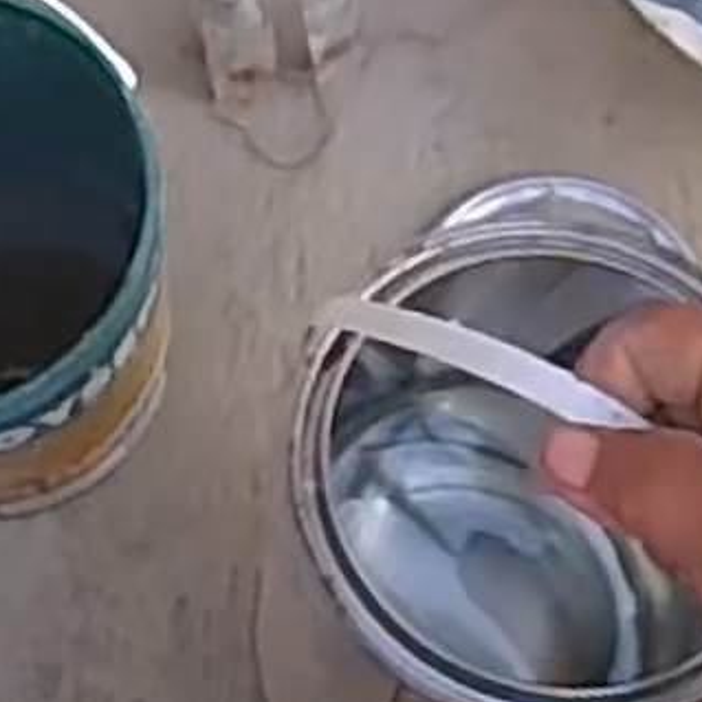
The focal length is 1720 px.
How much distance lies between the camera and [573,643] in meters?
0.722

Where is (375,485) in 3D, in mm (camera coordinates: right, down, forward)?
(10, 54, 703)

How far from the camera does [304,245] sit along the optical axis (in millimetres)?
852

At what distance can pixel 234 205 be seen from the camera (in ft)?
2.776

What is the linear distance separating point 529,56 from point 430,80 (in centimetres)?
5.5

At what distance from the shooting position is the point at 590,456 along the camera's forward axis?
416 millimetres

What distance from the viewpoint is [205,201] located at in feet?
2.762

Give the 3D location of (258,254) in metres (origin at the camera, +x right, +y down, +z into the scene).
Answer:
(-0.046, -0.048, 0.845)

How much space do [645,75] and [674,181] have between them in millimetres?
59

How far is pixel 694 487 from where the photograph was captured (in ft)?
1.261

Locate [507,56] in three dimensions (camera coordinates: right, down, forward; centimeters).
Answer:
(8.1, -15.3, 88.3)

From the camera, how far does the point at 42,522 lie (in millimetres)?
798

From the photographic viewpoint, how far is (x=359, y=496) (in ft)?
2.308

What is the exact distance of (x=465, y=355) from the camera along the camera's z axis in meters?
0.446
